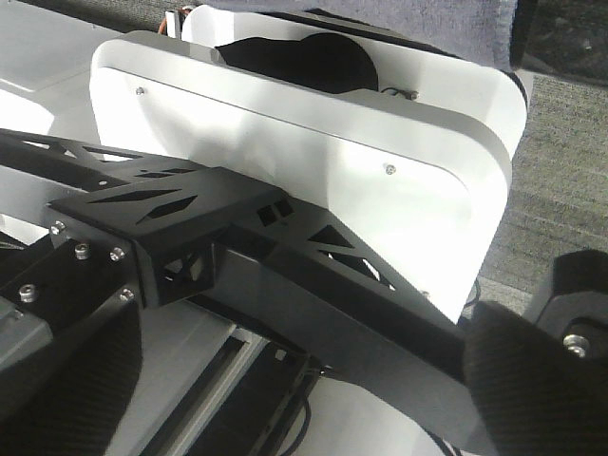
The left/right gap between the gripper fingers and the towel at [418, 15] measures 5 cm right.
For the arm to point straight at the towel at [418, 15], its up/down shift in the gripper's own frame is 8 cm up.
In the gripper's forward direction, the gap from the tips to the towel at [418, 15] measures 10 cm.
